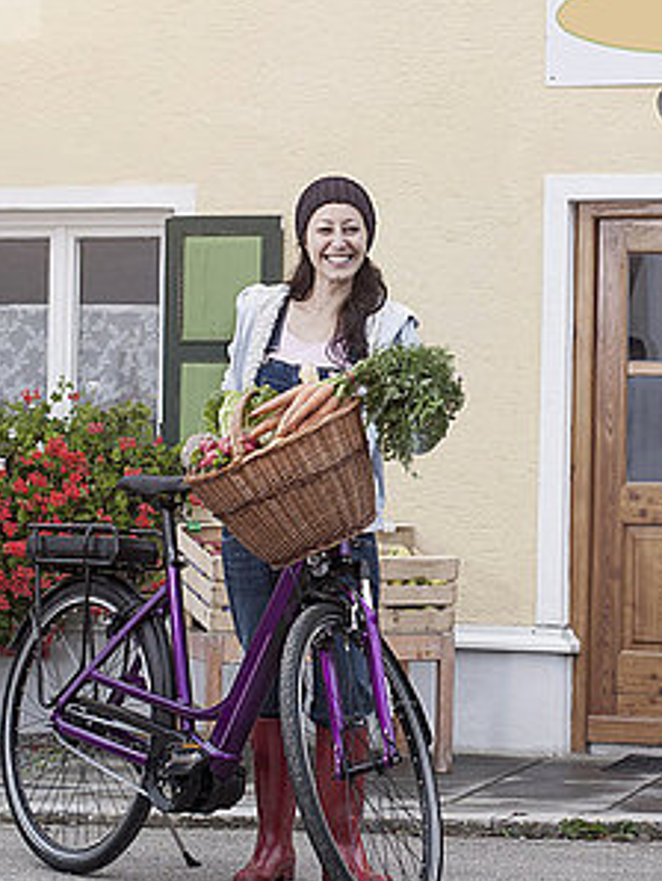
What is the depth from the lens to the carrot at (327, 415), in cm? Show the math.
Edges: (297, 428), (355, 402)
True span across the line of sight ≈ 14.2 cm
Span in pixels = √((355 − 297)² + (428 − 402)²) = 64 px
Focal length ≈ 2270 px
Depth = focal length × true span / span in pixels = 2270 × 14.2 / 64 = 503.7 cm
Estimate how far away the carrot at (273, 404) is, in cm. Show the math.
Edges: (252, 412), (299, 392)
True span across the line of sight ≈ 11.6 cm
Span in pixels = √((299 − 252)² + (412 − 392)²) = 51 px
Depth = focal length × true span / span in pixels = 2270 × 11.6 / 51 = 516.3 cm
